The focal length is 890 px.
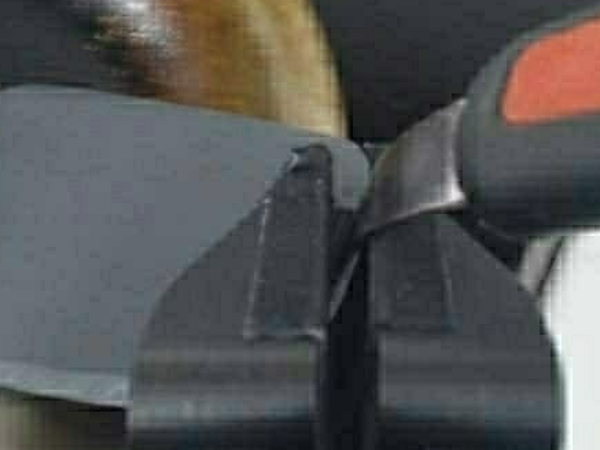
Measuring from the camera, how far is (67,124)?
0.195 meters

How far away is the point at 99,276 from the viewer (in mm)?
177

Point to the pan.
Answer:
[236, 14]

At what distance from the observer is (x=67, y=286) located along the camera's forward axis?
0.585 ft

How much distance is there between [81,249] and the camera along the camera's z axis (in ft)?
0.595

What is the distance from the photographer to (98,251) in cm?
18.0

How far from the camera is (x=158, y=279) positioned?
0.173 metres

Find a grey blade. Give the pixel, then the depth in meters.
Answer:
[85,249], 0.181 meters

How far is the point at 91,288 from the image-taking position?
17.7 cm
